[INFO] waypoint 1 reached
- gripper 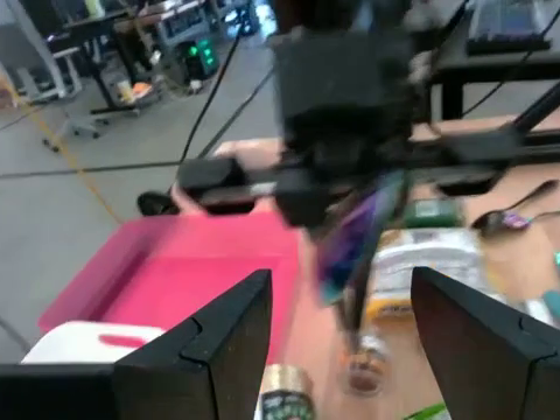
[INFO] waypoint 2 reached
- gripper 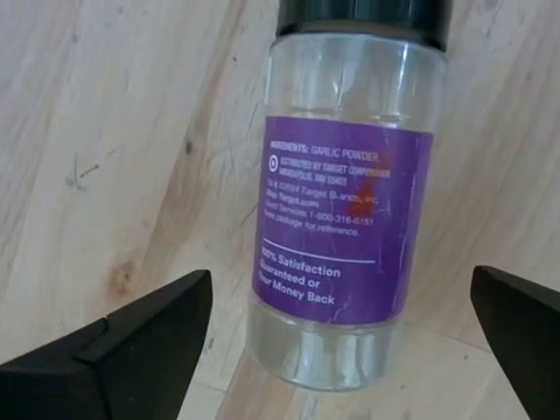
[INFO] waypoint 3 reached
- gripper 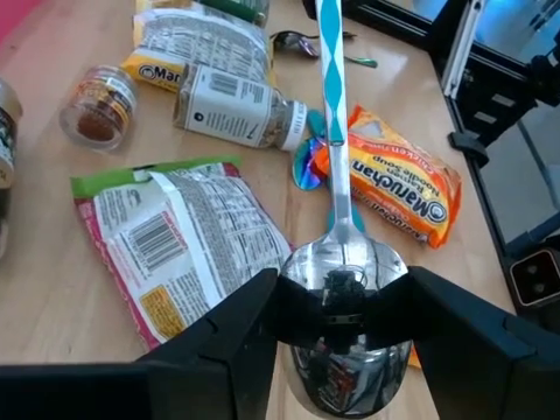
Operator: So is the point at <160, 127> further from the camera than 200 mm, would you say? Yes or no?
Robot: yes
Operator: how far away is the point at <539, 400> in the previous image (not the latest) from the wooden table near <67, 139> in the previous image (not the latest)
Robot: 161 mm
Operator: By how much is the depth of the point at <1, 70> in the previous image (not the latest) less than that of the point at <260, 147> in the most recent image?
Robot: 208 mm
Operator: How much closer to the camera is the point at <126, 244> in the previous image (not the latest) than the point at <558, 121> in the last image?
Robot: 2632 mm
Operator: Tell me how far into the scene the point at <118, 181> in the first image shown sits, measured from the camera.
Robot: 2896 mm
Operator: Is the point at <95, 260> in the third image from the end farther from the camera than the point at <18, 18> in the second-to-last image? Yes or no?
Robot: yes
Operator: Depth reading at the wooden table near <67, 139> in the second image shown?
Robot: 140 mm
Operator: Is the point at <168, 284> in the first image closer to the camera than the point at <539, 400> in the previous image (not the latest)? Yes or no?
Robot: no
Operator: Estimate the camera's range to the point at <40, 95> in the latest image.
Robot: 300 mm
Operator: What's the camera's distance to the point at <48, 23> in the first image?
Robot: 3651 mm
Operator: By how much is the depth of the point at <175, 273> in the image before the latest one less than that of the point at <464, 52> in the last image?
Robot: 386 mm
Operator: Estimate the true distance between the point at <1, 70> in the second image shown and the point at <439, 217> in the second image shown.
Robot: 162 mm
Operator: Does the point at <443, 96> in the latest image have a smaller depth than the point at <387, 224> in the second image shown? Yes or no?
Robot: no
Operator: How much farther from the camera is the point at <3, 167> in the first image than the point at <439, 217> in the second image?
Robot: 3532 mm
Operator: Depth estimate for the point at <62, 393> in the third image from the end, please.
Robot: 37 mm
